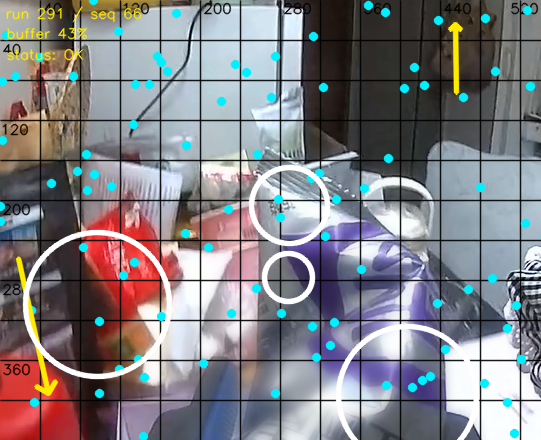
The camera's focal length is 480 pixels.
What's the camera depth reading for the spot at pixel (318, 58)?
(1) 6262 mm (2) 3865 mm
2
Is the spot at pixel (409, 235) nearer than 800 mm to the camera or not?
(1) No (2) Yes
2
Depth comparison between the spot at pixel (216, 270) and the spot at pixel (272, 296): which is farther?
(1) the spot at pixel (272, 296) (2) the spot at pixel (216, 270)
2
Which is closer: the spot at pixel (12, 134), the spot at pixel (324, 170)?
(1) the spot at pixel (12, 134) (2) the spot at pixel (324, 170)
1
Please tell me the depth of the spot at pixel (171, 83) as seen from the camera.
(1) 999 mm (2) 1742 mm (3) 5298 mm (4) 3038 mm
1
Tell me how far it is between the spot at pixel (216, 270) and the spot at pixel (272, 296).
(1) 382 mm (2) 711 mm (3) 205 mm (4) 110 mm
1
